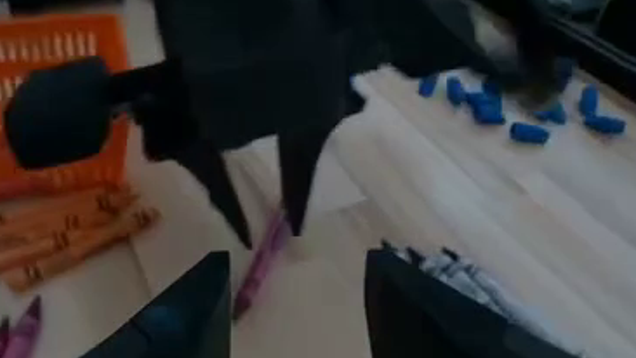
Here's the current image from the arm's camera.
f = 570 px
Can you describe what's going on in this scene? A dark robotic gripper is reaching down toward a purplish-pink crayon lying on a light wood-look table. Orange crayons sit beside an orange slotted basket on the left, with more purplish crayons in the lower left corner. Small blue pieces are scattered at the upper right, and a group of white or grey sticks with dark tips lies at the lower right.
How much more remote from the camera is the surface at (477, 232) than the magenta crayon at pixel (261, 261)? Report lengths in cm. ~4.7 cm
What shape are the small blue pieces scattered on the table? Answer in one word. Cylindrical
Which is closest to the camera between the surface at (265, 59) and the surface at (169, 233)? the surface at (265, 59)
